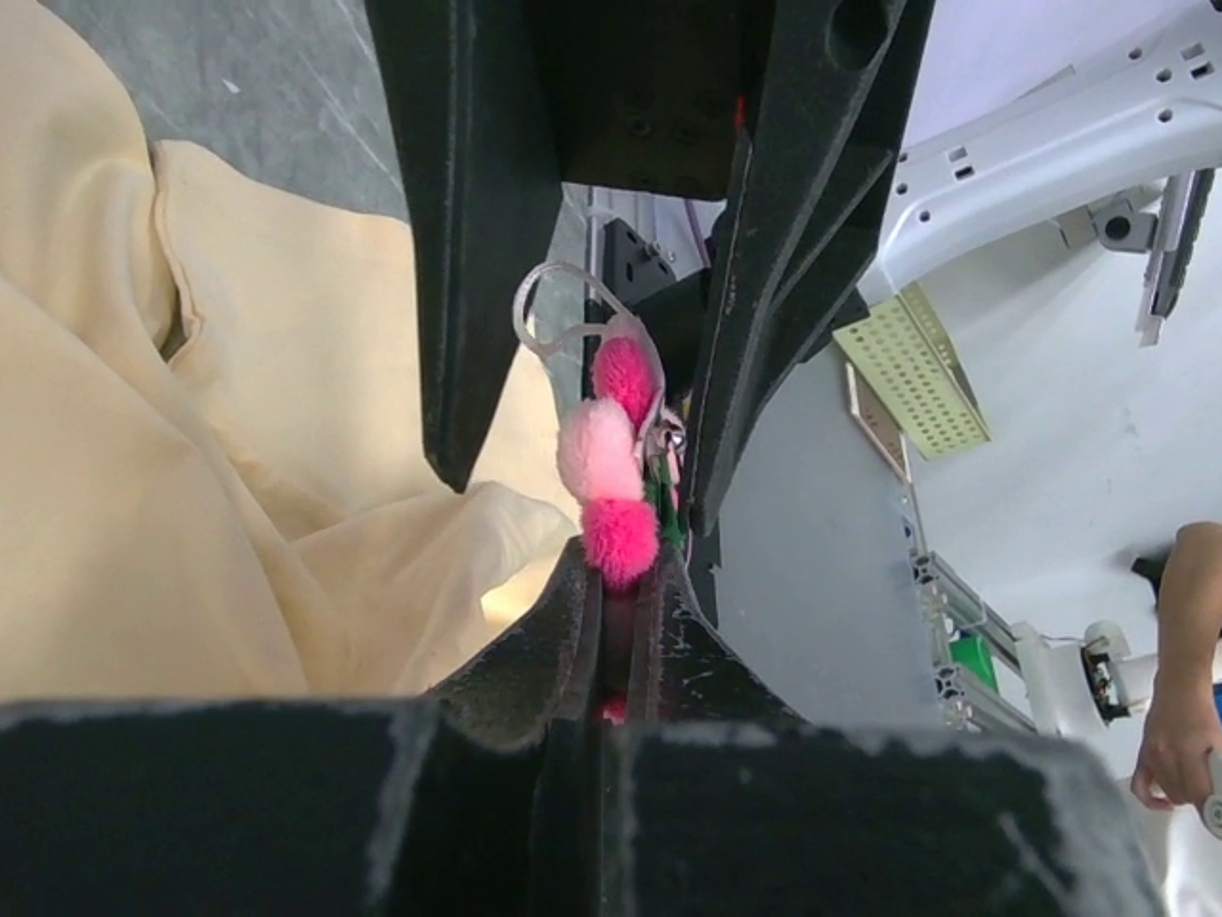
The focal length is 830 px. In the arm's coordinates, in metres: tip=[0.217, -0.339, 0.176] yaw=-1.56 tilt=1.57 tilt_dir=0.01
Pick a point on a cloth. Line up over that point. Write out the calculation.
Cloth: pixel (161, 526)
Going straight down, the gripper lands at: (200, 745)
Error right in the image ~ -0.039 m
Error up in the image ~ 0.042 m
Image right, in the arm's axes = (cos(yaw), sin(yaw)) = (cos(-1.56), sin(-1.56)) = (0.011, -1.000)
Image up, in the arm's axes = (-sin(yaw), cos(yaw)) = (1.000, 0.011)
Move = error right * image right + error up * image up = -0.039 * (0.011, -1.000) + 0.042 * (1.000, 0.011) = (0.042, 0.039) m
Goal = tip + move = (0.217, -0.339) + (0.042, 0.039) = (0.259, -0.300) m
Distance to move = sqrt(0.042**2 + 0.039**2) = 0.057 m
Lined up already (within 0.02 m)? 0.057 >= 0.02, so no
